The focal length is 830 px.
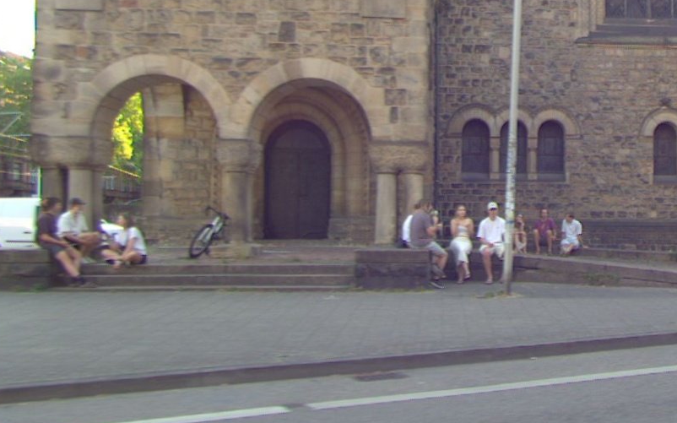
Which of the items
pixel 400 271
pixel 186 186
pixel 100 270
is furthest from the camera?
pixel 186 186

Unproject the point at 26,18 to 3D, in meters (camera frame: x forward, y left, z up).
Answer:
(16.11, 5.33, 3.26)

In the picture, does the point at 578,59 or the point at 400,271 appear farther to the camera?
the point at 578,59

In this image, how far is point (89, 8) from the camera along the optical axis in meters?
16.2

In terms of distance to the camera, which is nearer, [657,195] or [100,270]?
[100,270]

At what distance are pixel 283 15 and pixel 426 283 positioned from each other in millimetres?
5494

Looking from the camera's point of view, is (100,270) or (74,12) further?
(74,12)

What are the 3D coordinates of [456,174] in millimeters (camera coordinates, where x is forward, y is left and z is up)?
(22387, -3179, 956)

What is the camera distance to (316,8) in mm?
15635

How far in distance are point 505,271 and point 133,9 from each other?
8.10 meters

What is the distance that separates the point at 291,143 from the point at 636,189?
934 cm

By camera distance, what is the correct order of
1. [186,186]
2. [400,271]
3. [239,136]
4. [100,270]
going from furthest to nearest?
[186,186] → [239,136] → [100,270] → [400,271]

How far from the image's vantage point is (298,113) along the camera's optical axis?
22.1 m

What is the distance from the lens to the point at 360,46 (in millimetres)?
15525

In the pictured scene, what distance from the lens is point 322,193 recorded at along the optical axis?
22.1 m

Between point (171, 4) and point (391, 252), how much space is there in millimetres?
6066

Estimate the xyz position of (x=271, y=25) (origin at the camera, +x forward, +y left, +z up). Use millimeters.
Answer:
(15783, 1161, 3256)

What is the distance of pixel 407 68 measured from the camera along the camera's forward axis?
1545cm

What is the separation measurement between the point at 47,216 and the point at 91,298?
2551 mm

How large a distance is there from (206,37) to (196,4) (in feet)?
1.94

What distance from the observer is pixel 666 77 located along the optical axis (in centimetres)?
2167

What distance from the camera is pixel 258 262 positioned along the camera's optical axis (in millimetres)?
14653

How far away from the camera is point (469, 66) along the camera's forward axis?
22350 millimetres
